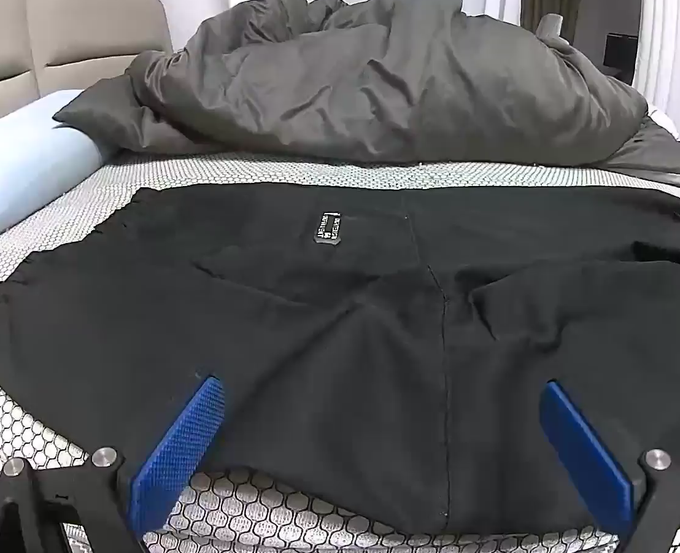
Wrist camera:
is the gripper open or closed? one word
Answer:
Open
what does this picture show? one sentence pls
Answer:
A gripper with blue fingers is over a black cloth item laid out on a bed, with a rumpled grey duvet behind it.
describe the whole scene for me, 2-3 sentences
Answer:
A black piece of fabric, possibly a garment, with a small label is spread over a bed with a black-and-white patterned surface. Behind it is a bunched-up dark grey duvet, with a light blue pillow-like item and a beige padded headboard on the left. Two blue gripper fingers reach in from the bottom of the view.
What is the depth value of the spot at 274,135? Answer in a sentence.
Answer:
By my estimate, the spot at 274,135 is 0.595 m from the camera.
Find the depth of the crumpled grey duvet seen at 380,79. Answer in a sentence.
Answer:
The camera depth at the crumpled grey duvet seen at 380,79 is 0.586 m.
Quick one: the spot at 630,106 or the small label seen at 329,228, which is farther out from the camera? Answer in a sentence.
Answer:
In terms of distance to the camera, between the small label seen at 329,228 and the spot at 630,106 the larger belongs to the spot at 630,106.
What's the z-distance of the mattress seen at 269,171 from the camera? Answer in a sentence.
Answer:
The mattress seen at 269,171 has a depth from the camera of 0.580 m.
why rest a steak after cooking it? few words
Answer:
So it keeps its juices when cut
